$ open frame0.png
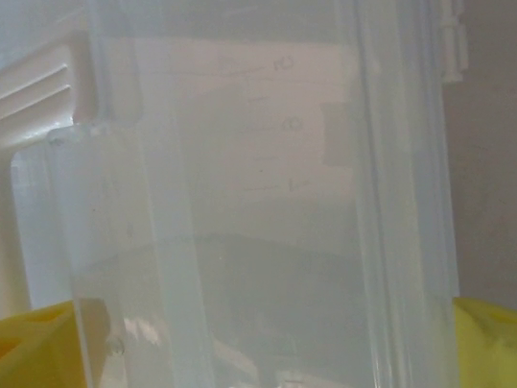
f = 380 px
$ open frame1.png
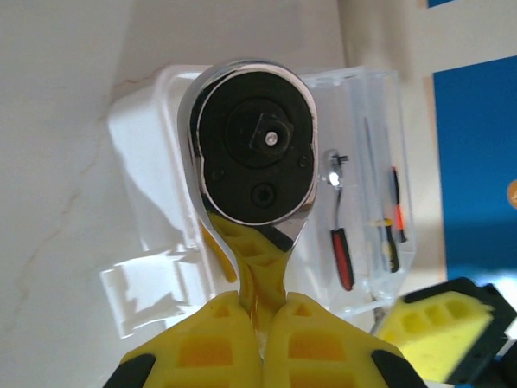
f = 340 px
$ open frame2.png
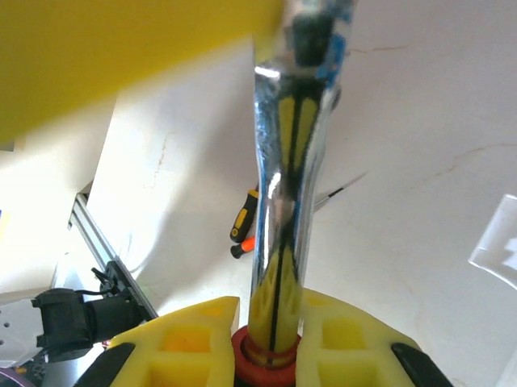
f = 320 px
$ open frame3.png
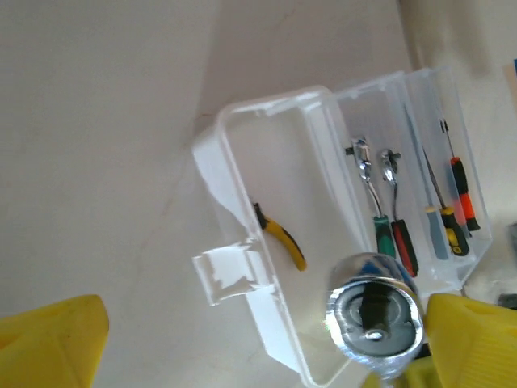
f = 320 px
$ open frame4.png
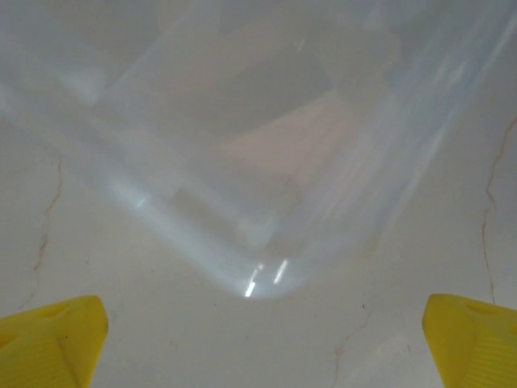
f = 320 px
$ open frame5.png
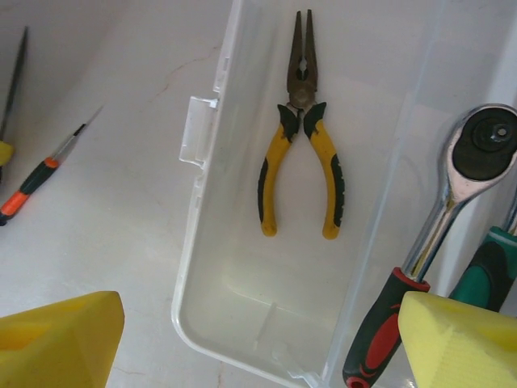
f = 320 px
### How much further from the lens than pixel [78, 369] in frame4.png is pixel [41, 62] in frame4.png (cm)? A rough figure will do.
9 cm.

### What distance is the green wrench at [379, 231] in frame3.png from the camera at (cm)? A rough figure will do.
33 cm.

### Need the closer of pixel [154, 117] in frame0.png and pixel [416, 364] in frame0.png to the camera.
Pixel [416, 364] in frame0.png.

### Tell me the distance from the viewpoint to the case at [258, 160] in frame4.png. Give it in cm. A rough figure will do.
18 cm.

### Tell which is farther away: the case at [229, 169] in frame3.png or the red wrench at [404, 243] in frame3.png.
The red wrench.

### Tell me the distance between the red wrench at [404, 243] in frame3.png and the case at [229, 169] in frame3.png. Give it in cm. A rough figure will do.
22 cm.

